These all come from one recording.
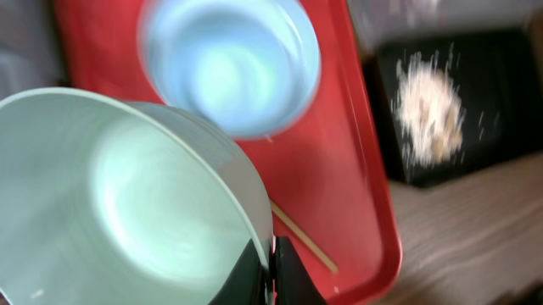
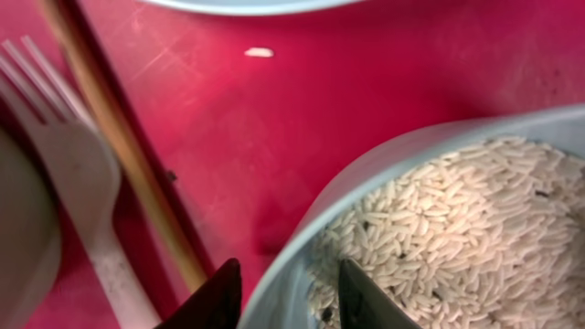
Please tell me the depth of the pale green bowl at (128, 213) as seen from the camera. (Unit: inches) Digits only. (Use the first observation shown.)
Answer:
4.8
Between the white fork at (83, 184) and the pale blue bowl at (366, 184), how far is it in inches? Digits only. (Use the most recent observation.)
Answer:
3.7
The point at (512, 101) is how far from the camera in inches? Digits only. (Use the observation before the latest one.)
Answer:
16.4
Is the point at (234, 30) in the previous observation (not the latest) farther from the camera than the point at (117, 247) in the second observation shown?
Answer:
yes
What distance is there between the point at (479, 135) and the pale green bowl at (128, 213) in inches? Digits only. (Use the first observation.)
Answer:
18.1
